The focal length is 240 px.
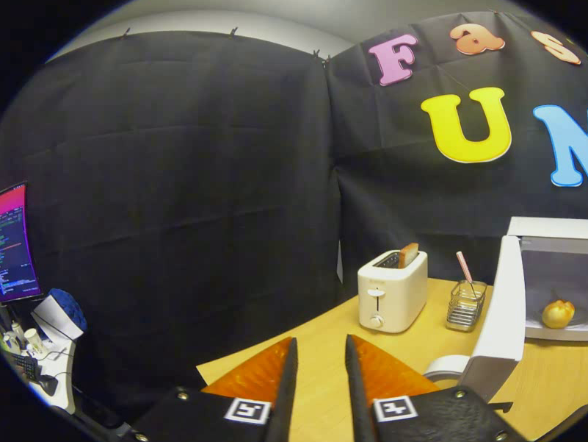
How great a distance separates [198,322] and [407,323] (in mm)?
676

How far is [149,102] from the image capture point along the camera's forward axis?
62.8 centimetres

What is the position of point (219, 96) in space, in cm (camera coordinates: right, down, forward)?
(-29.2, -53.5, 75.7)

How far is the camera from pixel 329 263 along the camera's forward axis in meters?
1.009

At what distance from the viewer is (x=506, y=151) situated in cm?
49.1

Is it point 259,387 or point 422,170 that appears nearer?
point 259,387

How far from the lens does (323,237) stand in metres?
0.991

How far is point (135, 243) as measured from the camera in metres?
0.640

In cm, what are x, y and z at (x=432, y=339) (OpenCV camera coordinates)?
(28.4, 27.8, 38.0)

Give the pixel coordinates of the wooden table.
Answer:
(550, 389)

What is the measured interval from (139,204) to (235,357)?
0.578 metres

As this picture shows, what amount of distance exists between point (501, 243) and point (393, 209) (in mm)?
436

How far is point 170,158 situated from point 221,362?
2.263ft

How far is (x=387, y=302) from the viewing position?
0.436m

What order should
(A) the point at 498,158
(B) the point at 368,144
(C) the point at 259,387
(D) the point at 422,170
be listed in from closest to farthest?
(C) the point at 259,387, (A) the point at 498,158, (D) the point at 422,170, (B) the point at 368,144

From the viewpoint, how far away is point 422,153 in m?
0.746

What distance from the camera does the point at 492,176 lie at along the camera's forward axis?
0.550 meters

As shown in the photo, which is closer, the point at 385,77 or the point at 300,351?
the point at 300,351
